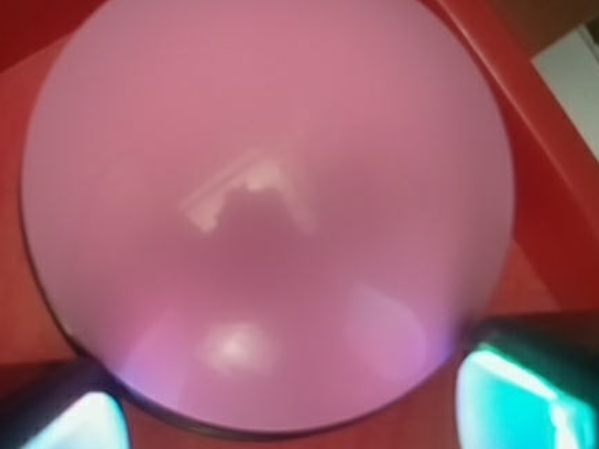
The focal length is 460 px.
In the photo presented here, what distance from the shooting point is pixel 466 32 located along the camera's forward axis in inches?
3.33

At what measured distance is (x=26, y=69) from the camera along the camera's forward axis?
3.49 inches

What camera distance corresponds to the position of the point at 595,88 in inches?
4.40

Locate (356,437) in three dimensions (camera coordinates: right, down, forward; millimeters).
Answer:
(12, 43, 91)

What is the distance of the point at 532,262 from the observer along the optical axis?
0.100 m

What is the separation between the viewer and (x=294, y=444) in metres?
0.089

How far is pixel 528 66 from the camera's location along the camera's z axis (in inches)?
3.32

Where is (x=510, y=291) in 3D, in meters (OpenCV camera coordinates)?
(0.047, 0.015, 0.100)

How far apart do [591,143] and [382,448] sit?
0.089 meters

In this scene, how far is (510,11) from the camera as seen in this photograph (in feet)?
0.273

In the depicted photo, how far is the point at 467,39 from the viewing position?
8.5 centimetres

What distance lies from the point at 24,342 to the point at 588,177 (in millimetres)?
111

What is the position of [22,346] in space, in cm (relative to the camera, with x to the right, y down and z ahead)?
(-5.2, 2.3, 8.2)

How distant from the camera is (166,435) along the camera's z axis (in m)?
0.085

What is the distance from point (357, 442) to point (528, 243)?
2.21 inches
